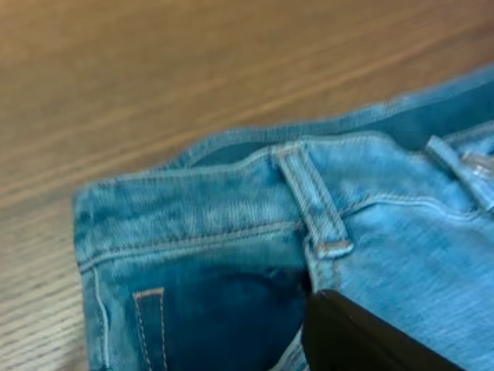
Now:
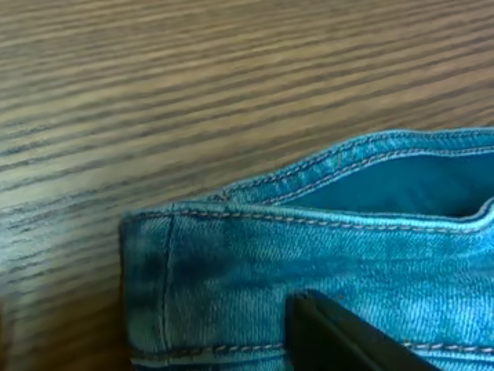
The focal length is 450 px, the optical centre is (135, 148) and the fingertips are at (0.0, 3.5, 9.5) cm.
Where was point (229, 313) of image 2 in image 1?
[118, 232]
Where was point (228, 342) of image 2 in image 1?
[117, 246]
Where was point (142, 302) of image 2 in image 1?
[80, 237]
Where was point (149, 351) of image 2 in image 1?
[83, 260]
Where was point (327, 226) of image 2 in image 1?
[165, 180]
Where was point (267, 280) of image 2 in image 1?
[137, 213]
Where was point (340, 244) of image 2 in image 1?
[174, 189]
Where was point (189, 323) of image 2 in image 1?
[99, 240]
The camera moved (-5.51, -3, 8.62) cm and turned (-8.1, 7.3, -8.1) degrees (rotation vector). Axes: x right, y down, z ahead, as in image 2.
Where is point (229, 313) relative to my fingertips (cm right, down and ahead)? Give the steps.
Match in image 1: (118, 232)
Lens distortion: small
With the camera's turn undone = (118, 232) rotated by (8.1, -7.3, 8.1) degrees = (54, 161)
Disparity in x = 54 - 229 = -175 px
Pixels from centre = 54 - 135 = -81 px
Depth = (focal length * move right - pixels from centre * move ahead) / disparity = (450 * (-5.51) - (-81) * 8.62) / (-175) = (-2479.5 - (-698.22)) / (-175) = -1781.28 / (-175) = 10.2 cm
Right of the camera = (x - centre x) * depth / focal length = (229 - 135) * 10.2 / 450 = 2.1 cm
Down from the camera = (y - centre y) * depth / focal length = (313 - 148) * 10.2 / 450 = 3.7 cm
From the fingertips = (right, down, depth) - fingertips = (2.1, 3.7, 10.2) - (0.0, 3.5, 9.5) = (2.1, 0.2, 0.7) cm
If I closed now, would that point be between the fingertips? maybe
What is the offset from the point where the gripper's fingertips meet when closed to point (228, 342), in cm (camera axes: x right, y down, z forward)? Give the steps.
Match in image 1: (117, 246)
Lens distortion: small
With the camera's turn undone = (117, 246) rotated by (8.1, -7.3, 8.1) degrees = (51, 174)
Disparity in x = 51 - 228 = -177 px
Pixels from centre = 51 - 135 = -84 px
Depth = (focal length * move right - pixels from centre * move ahead) / disparity = (450 * (-5.51) - (-84) * 8.62) / (-177) = (-2479.5 - (-724.08)) / (-177) = -1755.42 / (-177) = 9.9 cm
Right of the camera = (x - centre x) * depth / focal length = (228 - 135) * 9.9 / 450 = 2.0 cm
Down from the camera = (y - centre y) * depth / focal length = (342 - 148) * 9.9 / 450 = 4.3 cm
From the fingertips = (right, down, depth) - fingertips = (2.0, 4.3, 9.9) - (0.0, 3.5, 9.5) = (2.0, 0.8, 0.4) cm
If I closed now, would that point be between the fingertips? maybe
